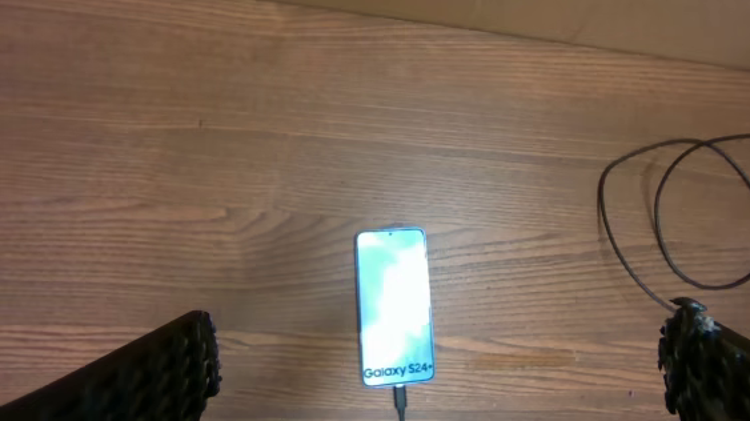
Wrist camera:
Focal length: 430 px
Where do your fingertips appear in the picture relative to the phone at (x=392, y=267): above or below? below
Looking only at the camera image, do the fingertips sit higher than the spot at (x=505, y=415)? yes
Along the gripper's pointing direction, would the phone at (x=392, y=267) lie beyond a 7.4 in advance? yes
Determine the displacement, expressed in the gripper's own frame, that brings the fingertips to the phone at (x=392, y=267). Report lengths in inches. left by 1.5 in; down by 8.5 in; forward by 12.1 in
